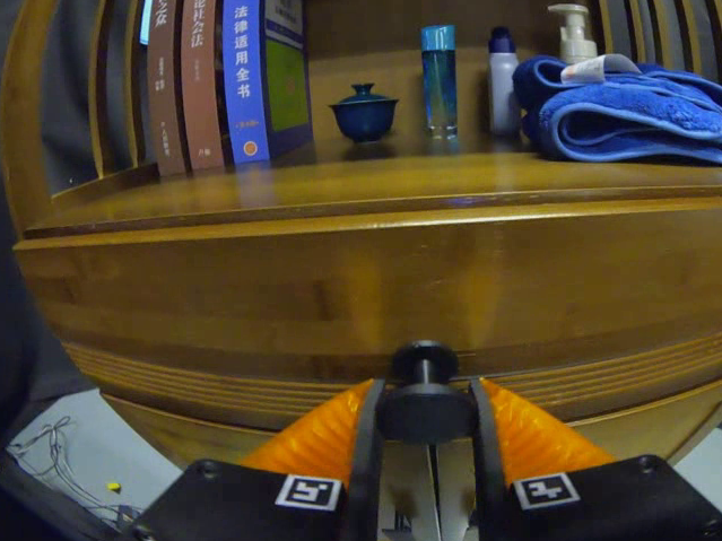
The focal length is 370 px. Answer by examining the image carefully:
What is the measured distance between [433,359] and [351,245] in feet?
0.20

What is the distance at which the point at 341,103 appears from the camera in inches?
13.21

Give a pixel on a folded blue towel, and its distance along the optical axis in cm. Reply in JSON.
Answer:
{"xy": [646, 113], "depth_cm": 14.0}

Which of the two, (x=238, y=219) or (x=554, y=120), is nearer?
(x=238, y=219)

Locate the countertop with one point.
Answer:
(400, 181)

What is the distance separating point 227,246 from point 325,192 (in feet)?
0.17

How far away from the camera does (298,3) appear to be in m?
0.34

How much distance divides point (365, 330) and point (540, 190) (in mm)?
92

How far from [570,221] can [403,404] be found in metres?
0.09

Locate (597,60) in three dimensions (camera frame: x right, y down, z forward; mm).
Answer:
(133, -141, 149)

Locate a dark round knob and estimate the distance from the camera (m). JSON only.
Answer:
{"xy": [424, 395], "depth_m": 0.109}

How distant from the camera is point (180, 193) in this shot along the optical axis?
8.20 inches

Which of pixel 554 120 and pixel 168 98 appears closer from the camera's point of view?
pixel 554 120

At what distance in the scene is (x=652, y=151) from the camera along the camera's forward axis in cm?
15.2

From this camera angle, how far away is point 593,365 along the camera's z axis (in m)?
0.14

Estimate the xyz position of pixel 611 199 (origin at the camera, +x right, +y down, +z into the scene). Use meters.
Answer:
(0.097, -0.031, 0.118)

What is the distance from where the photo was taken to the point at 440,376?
0.451 ft

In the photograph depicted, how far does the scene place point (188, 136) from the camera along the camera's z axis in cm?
31.3

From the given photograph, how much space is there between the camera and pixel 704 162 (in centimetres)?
15.0

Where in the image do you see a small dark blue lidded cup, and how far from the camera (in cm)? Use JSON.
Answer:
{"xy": [362, 113], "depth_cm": 33.3}

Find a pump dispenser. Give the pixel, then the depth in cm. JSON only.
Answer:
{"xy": [574, 36], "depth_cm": 27.5}

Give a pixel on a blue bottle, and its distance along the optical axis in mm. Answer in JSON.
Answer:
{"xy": [440, 81], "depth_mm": 325}

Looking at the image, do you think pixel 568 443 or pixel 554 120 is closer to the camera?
pixel 568 443
